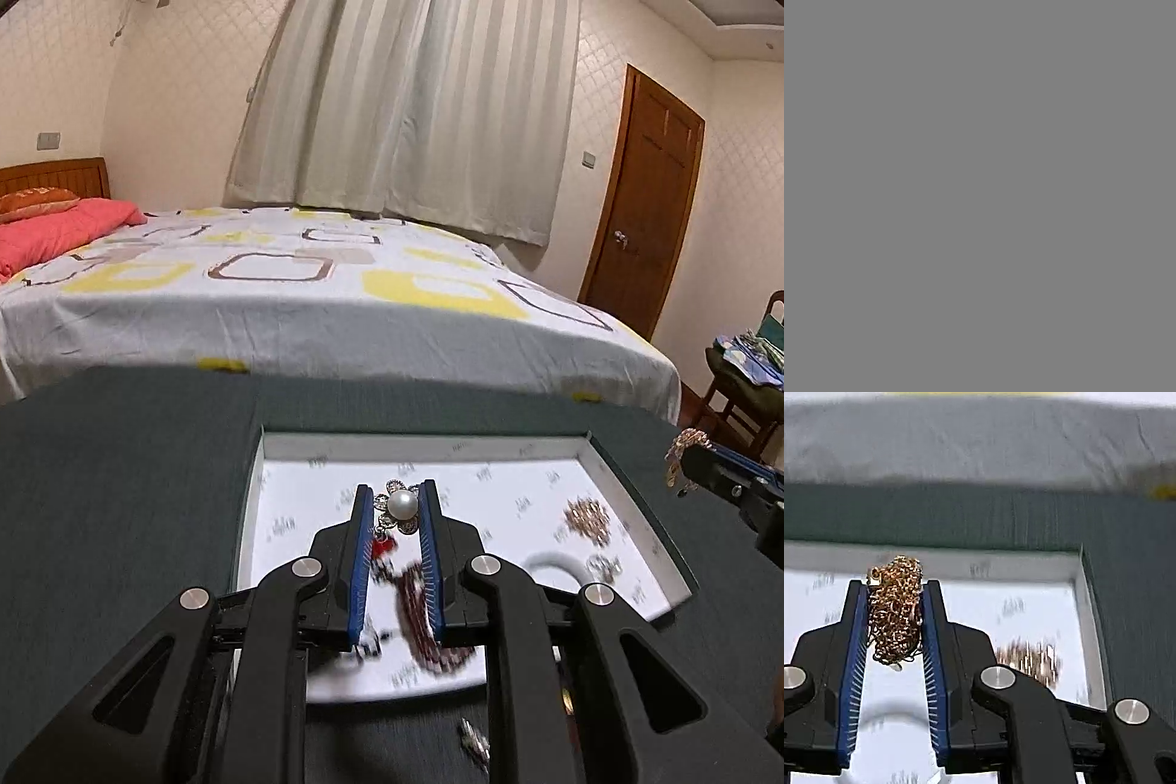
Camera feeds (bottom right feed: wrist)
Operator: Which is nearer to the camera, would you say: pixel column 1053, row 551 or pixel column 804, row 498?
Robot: That's pixel column 1053, row 551.
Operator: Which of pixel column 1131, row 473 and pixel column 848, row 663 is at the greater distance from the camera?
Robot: Pixel column 1131, row 473 sits farther back.
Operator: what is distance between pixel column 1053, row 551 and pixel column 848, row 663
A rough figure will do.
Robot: Somewhere around 25cm.
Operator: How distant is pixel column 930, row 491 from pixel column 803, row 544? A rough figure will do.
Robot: I'd say 19cm.
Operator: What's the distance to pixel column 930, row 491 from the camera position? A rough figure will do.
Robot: Approximately 48cm.
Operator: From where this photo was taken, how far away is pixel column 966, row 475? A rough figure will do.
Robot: Depth: 49cm.
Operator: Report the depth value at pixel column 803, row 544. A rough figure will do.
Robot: I'd estimate 32cm.
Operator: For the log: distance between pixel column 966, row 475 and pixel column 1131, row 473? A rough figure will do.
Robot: Around 19cm.
